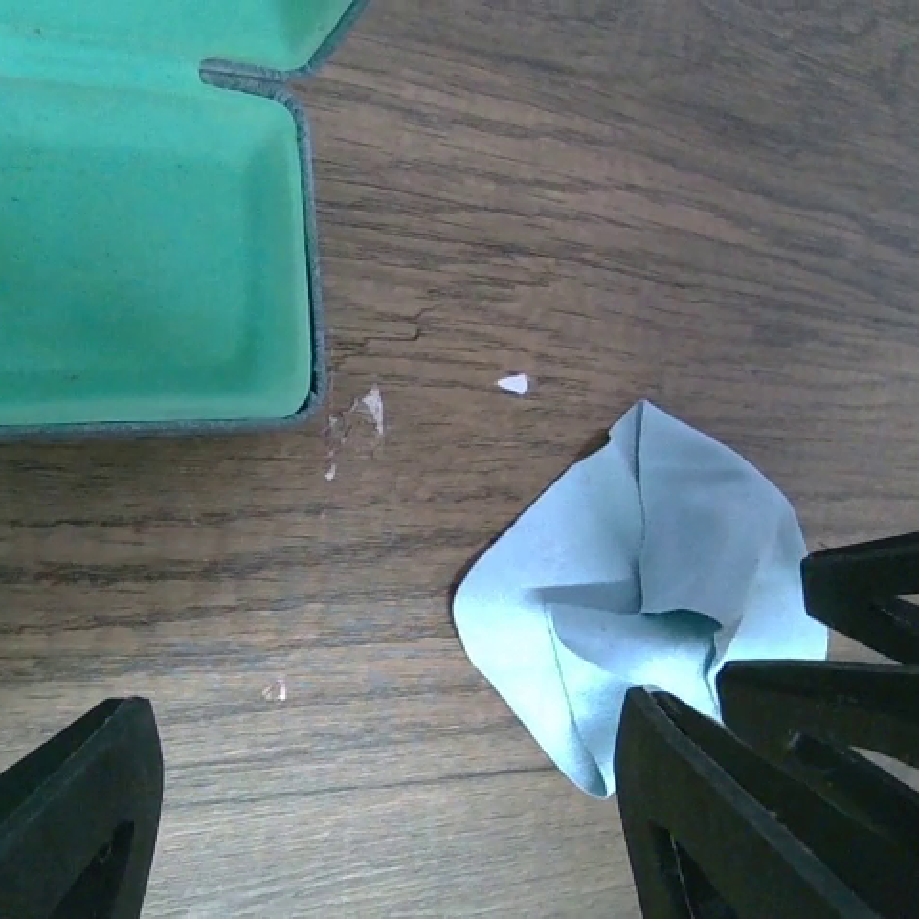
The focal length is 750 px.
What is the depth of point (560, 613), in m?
0.18
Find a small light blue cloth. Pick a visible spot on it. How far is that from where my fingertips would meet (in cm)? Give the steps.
Where the fingertips would meet: at (389, 739), depth ≈ 9.5 cm
Small light blue cloth: at (648, 573), depth ≈ 18.9 cm
Ahead = object depth - fingertip depth = 18.9 - 9.5 = 9.4 cm
Right of the fingertips ≈ 6.6 cm
Down from the fingertips ≈ -0.8 cm
Straight-line distance = √(ahead² + right² + down²) = √(9.4² + 6.6² + (-0.8)²) = 11.5 cm
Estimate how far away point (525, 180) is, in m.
0.18
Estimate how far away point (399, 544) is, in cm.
16.9
